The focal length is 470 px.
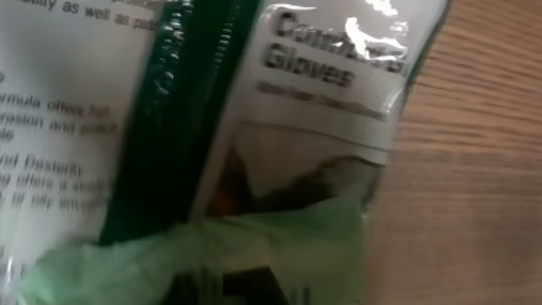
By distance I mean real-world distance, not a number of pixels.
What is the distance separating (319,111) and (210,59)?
0.113 ft

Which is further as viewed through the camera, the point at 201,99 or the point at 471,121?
the point at 471,121

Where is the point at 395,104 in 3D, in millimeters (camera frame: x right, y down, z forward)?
(36, -14, 140)

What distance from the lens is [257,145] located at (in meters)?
0.119

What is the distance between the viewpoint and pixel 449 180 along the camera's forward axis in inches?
6.85

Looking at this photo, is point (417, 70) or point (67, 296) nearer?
point (67, 296)

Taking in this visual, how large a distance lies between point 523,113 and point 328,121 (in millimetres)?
98

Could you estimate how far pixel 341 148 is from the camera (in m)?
0.133

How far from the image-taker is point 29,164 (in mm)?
95

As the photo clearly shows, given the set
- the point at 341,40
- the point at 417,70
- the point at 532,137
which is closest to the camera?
the point at 341,40

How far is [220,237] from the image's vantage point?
0.116 m

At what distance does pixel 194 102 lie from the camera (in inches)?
4.23

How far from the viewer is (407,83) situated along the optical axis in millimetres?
143

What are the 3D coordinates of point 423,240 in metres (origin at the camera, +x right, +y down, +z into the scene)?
(0.054, 0.031, 0.177)

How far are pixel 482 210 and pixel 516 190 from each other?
0.067 ft

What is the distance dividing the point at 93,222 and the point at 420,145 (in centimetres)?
10.5

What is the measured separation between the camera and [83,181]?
10.2 cm

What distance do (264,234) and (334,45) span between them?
50 millimetres

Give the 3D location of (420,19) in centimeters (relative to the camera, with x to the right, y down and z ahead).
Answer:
(4.3, -3.8, 13.9)

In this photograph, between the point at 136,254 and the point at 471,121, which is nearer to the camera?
the point at 136,254

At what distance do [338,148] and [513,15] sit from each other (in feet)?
0.270

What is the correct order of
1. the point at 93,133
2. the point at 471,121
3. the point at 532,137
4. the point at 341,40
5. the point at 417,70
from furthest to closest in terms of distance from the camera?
the point at 532,137 > the point at 471,121 > the point at 417,70 > the point at 341,40 > the point at 93,133

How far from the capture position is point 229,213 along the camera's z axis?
0.401ft
